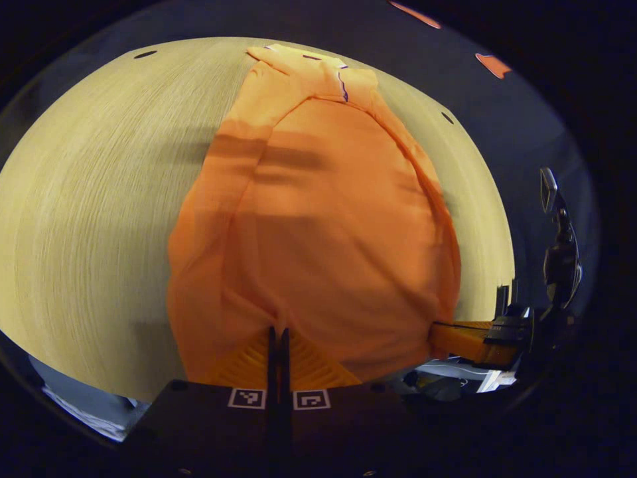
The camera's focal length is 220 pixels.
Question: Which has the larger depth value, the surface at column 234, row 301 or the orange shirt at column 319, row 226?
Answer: orange shirt at column 319, row 226

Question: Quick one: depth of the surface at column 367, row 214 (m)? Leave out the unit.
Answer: 0.202

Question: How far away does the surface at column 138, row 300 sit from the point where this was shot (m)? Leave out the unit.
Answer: 0.104

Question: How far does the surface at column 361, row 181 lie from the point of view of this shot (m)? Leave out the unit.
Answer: 0.208

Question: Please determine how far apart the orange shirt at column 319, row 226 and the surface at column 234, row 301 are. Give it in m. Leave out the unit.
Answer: 0.096

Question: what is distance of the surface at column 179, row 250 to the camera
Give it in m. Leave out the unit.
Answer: 0.122

